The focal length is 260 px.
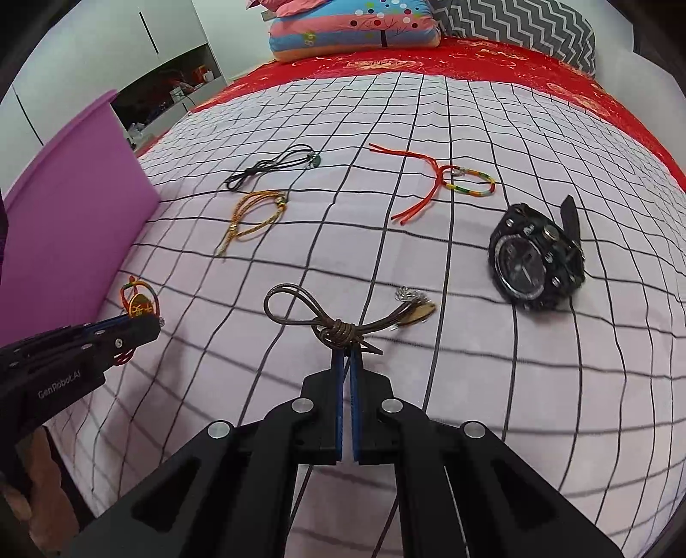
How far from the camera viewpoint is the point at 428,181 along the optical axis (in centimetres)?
20.3

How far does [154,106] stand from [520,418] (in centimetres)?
242.1

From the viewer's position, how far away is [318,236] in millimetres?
190

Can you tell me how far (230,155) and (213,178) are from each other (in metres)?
0.06

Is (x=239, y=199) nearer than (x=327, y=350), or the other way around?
(x=327, y=350)

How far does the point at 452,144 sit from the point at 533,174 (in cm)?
9.1

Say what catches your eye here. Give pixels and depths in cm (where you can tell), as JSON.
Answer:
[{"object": "watch", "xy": [536, 258], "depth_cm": 11.2}, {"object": "brown cord necklace", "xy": [339, 331]}]

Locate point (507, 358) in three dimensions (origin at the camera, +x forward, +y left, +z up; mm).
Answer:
(123, -90, -37)

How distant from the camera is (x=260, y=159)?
0.27 meters

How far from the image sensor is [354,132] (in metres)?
0.27

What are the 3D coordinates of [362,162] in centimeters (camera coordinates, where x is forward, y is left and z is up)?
(23.1, -1.7, 12.4)

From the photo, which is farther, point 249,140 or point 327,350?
point 249,140

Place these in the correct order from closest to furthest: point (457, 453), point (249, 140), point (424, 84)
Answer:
point (457, 453) < point (249, 140) < point (424, 84)

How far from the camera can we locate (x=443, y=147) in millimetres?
232

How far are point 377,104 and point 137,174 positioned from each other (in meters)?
0.35

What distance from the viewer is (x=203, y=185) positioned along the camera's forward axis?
0.27 m

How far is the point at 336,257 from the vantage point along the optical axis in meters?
0.18

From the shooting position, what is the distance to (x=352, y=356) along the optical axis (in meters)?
0.11
